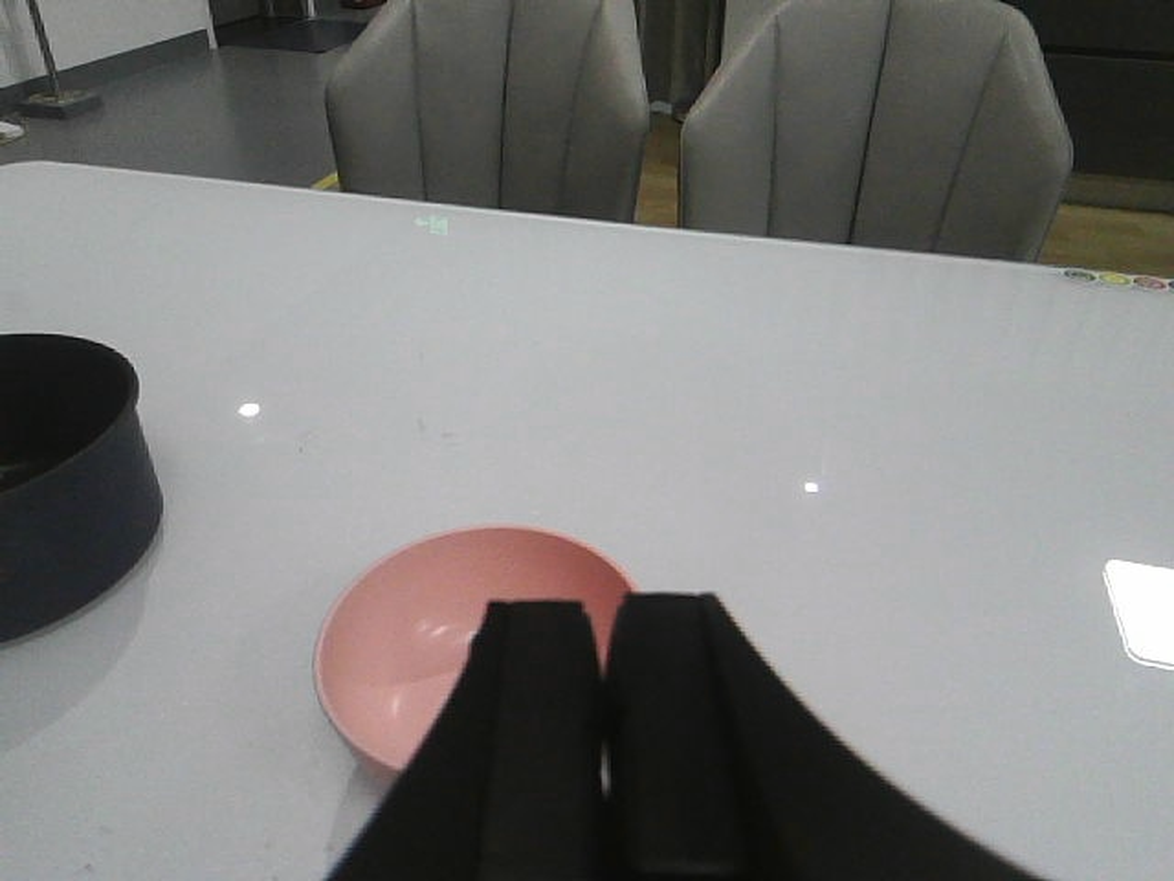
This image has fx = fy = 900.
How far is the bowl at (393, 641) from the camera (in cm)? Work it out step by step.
Physical size: about 13.1 cm
Edge pixels: (321, 702), (596, 551)
Size in pixels = sqrt((596 - 321)^2 + (702 - 551)^2) = 314 px
Distance from the camera = focal length * physical size / size in pixels = 900 * 13.1 / 314 = 37.5 cm
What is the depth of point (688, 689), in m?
0.098
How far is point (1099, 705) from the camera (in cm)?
40.9
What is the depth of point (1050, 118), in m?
1.009
